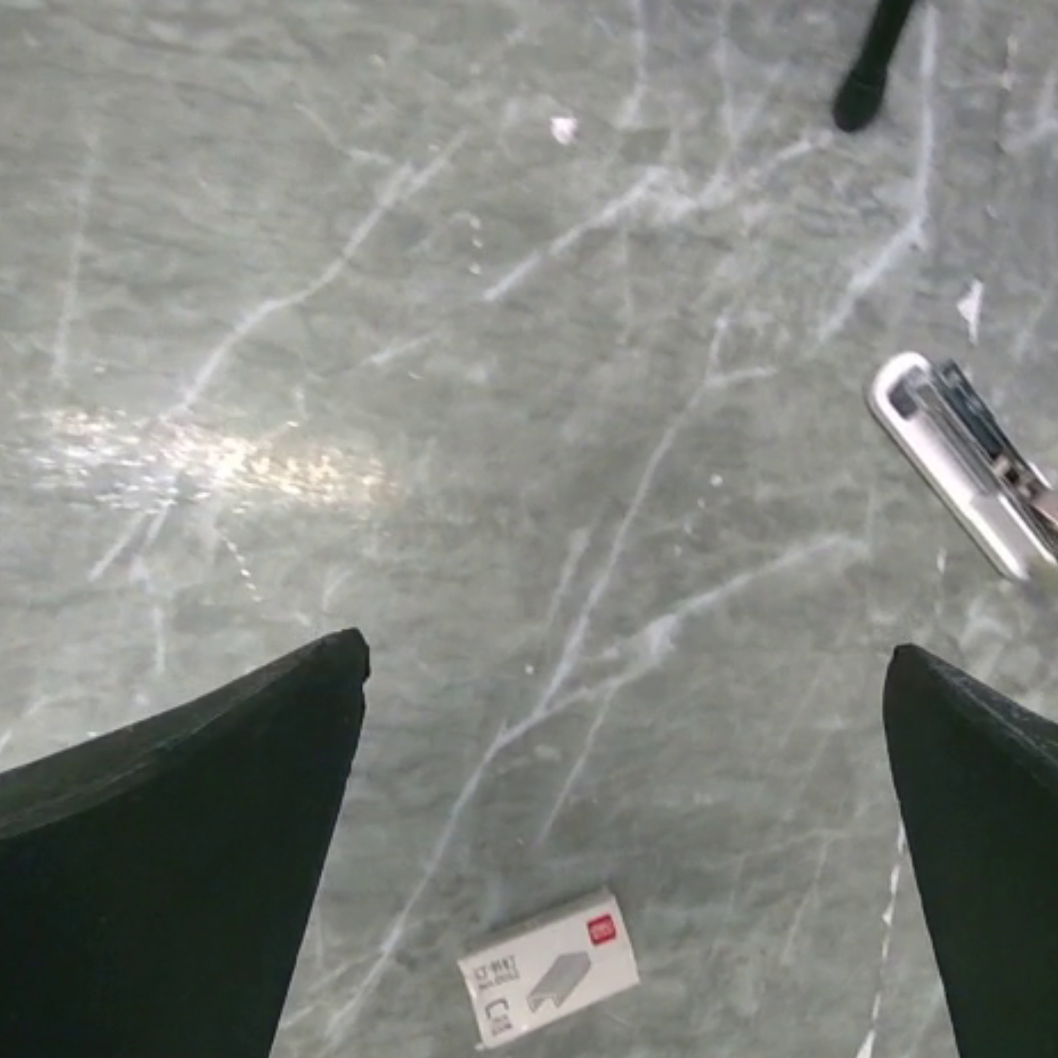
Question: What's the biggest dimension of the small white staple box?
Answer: 5.3 centimeters

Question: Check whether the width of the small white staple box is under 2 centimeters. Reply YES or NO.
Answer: NO

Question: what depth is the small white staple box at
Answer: 28.9 centimeters

